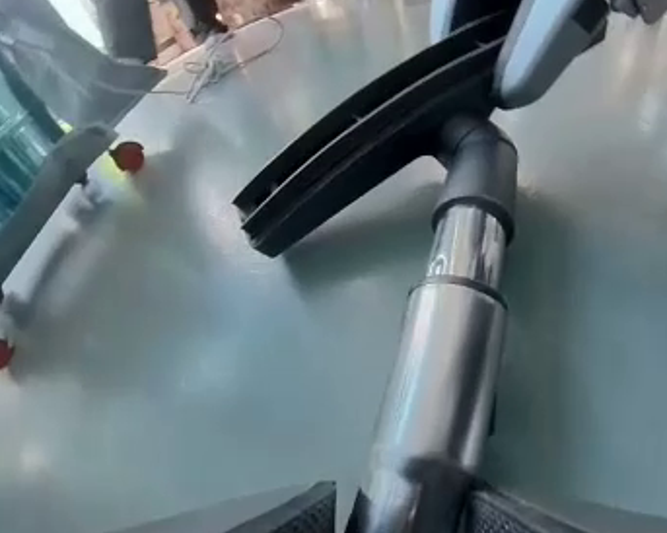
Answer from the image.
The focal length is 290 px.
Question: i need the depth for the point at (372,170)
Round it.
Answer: 16 cm

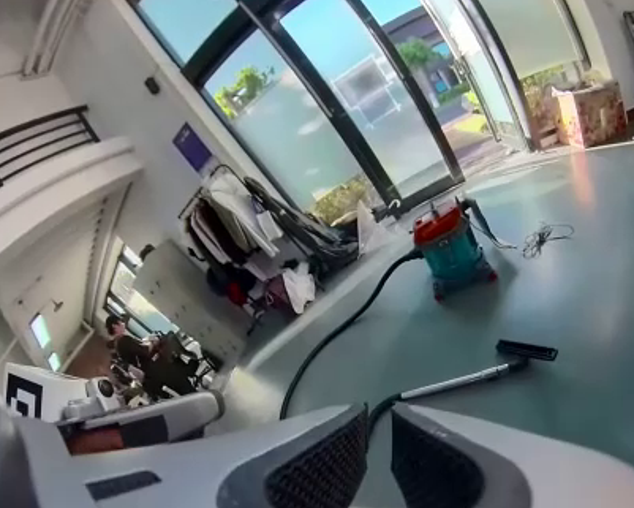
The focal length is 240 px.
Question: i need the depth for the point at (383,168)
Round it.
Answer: 237 cm

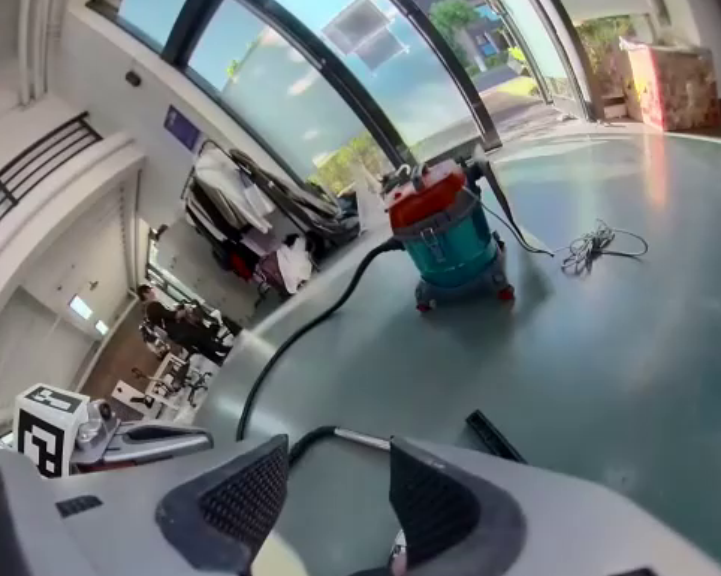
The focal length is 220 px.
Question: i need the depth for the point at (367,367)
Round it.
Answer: 89 cm

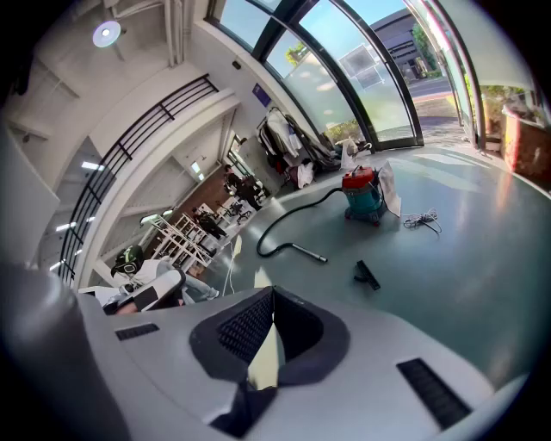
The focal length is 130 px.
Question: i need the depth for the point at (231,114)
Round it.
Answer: 288 cm

